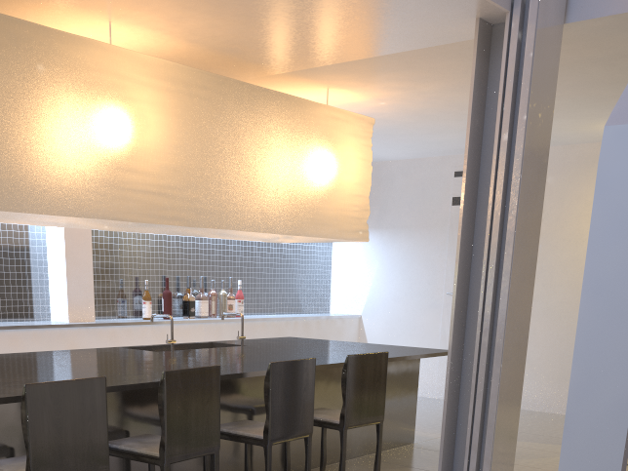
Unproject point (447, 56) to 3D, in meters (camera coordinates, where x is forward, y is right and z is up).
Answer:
(2.62, 0.37, 0.47)

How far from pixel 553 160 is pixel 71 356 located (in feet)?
8.53

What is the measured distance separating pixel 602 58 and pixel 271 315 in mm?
2241

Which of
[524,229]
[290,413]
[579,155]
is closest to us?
[290,413]

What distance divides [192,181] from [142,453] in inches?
36.7

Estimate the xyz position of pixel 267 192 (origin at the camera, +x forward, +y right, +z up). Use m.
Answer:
(2.74, -0.15, 0.12)

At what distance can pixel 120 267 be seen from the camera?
3.69 m

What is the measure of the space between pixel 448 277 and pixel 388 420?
62.5 inches

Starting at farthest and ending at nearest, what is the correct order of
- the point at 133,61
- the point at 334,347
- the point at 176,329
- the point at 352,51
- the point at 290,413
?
1. the point at 176,329
2. the point at 334,347
3. the point at 352,51
4. the point at 133,61
5. the point at 290,413

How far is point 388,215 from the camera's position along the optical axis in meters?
4.70

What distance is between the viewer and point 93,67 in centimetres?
224

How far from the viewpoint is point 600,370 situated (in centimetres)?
29

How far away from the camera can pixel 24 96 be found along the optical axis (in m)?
2.08

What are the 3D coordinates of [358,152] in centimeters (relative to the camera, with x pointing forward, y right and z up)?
(312, 15, 27)

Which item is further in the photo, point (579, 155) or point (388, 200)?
point (388, 200)

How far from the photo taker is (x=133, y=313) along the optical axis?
373 cm

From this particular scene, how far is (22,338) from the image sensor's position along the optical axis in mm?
3049

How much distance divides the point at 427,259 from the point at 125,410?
9.02 feet

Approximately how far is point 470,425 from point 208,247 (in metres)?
2.21

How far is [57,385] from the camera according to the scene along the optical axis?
1.52m

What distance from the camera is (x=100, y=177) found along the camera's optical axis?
2234 millimetres

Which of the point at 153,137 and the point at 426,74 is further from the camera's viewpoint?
the point at 426,74

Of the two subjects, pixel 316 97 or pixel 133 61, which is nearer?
pixel 133 61
